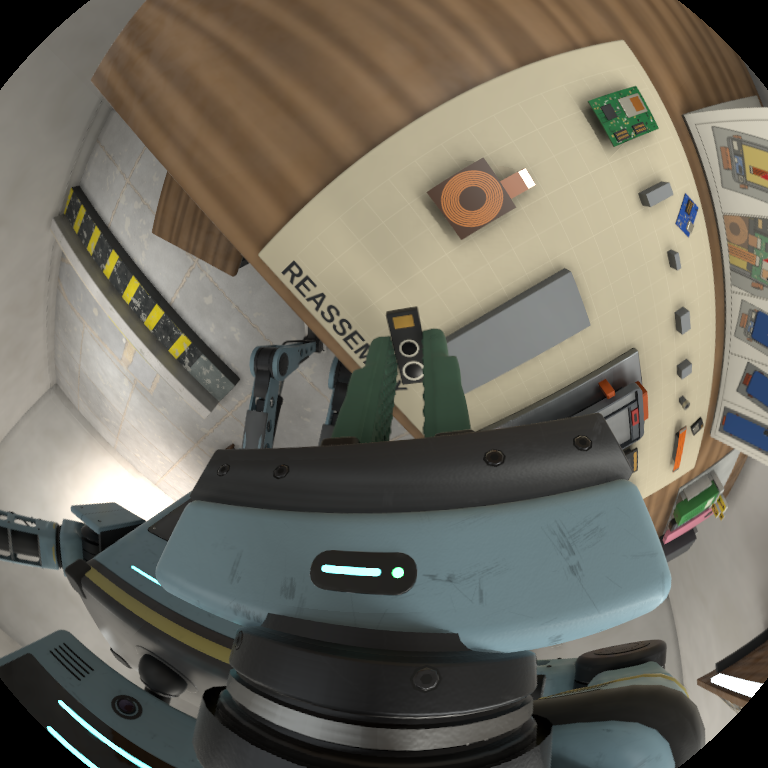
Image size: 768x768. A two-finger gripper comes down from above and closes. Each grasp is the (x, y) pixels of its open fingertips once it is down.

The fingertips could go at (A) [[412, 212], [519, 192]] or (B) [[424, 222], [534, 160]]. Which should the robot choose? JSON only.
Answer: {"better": "B", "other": "finger_hits_object"}

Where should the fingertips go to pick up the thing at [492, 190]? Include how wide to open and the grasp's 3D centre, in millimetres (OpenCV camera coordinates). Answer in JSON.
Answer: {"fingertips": [[454, 153], [506, 230]], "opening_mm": 57, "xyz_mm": [58, -114, 140]}

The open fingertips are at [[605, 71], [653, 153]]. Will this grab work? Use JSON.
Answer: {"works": true}

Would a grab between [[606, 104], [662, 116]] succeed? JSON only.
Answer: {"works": false, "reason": "finger_hits_object"}

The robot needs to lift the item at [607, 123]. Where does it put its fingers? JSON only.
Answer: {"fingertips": [[597, 81], [637, 152]]}

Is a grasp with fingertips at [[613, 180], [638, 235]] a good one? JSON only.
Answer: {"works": false, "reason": "misses"}

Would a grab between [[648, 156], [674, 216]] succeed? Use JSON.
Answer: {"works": true}

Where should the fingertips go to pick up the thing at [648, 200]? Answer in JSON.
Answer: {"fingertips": [[645, 172], [659, 213]]}

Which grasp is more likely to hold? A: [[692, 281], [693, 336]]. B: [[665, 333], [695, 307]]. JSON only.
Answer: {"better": "B", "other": "misses"}

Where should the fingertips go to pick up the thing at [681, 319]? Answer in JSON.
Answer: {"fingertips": [[668, 327], [692, 310]]}

